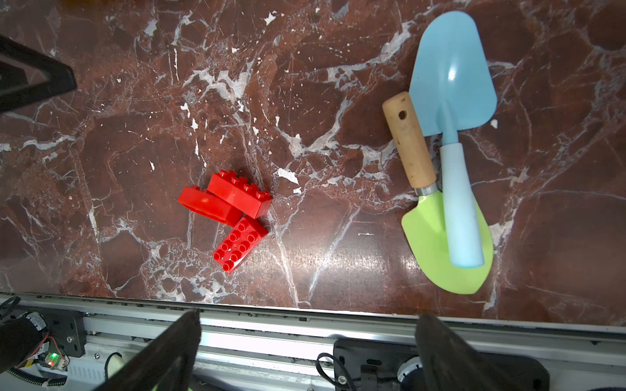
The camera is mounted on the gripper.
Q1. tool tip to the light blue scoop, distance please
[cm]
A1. 21.7

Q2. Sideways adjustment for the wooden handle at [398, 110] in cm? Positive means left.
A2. -8.1

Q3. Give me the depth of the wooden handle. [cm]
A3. 18.4

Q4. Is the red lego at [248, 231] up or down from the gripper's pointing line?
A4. down

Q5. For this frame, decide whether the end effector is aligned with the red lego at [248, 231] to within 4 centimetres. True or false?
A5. False.

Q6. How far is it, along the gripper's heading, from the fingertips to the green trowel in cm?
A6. 11.9

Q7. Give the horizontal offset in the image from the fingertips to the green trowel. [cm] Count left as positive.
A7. -11.9

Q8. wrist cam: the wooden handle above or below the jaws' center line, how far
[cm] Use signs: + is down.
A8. -6.5

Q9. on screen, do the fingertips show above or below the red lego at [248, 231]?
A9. Below.

